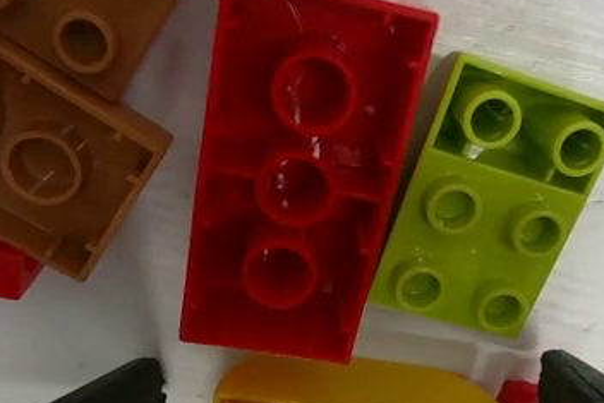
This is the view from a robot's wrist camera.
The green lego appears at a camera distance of 0.119 m.
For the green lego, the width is 0.029 m.
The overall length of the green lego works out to 0.045 m.
